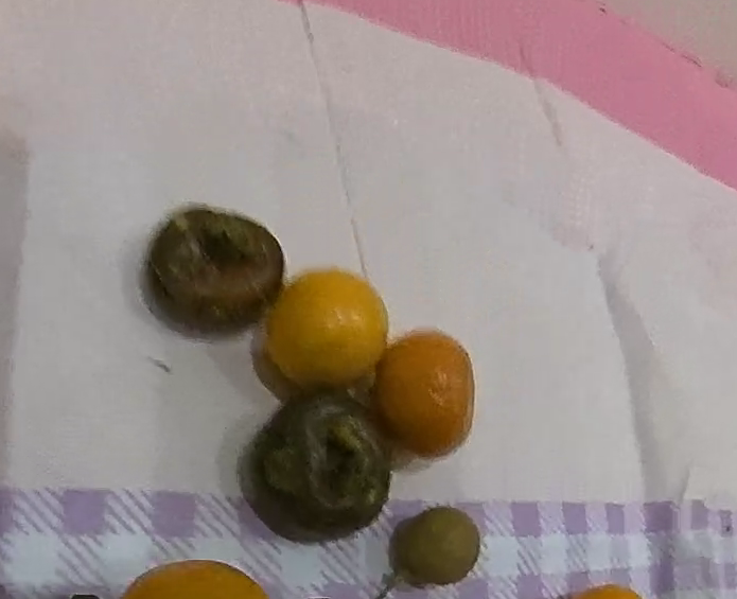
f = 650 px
The depth at the point at [316, 296] is 18.5cm.
The point at [536, 512] appears at a camera distance of 22.4cm.
The point at [354, 532] sits 17.9cm from the camera.
